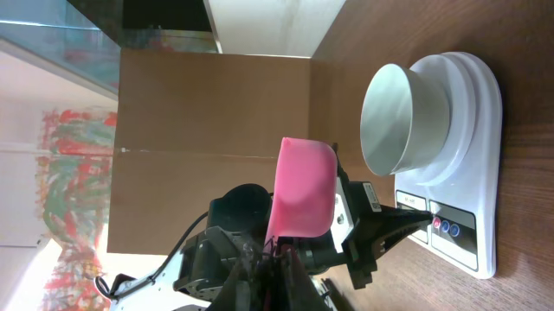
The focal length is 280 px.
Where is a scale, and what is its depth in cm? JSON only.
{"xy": [448, 188], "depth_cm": 28.5}
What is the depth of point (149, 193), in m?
1.102
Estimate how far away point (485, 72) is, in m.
0.253
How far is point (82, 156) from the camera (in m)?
2.553
